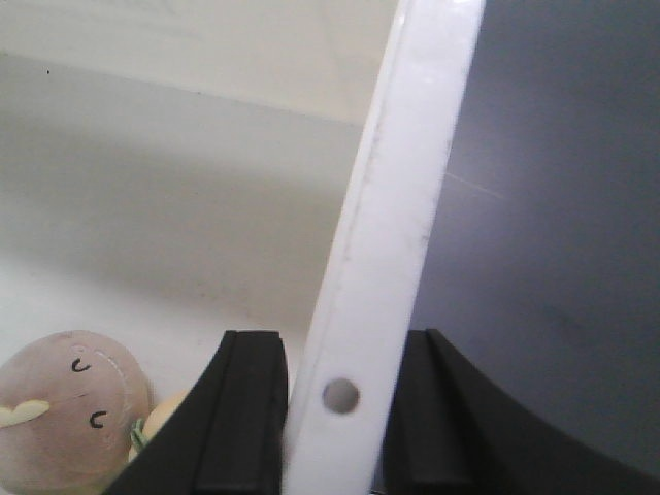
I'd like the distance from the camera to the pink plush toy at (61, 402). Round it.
26 cm
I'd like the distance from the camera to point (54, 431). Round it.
25 cm
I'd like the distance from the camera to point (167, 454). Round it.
7 cm
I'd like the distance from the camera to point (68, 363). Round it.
27 cm
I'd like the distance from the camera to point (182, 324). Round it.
32 cm
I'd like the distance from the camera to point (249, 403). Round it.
8 cm
